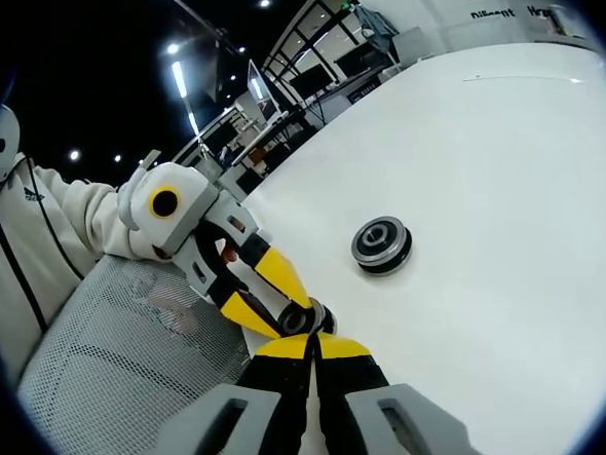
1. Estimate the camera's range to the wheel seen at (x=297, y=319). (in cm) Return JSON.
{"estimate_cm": 13.4}
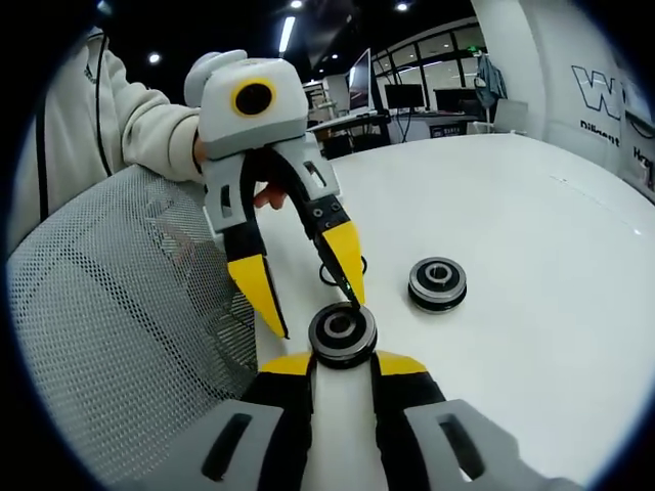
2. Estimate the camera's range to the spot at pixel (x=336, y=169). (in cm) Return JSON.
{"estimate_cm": 48.2}
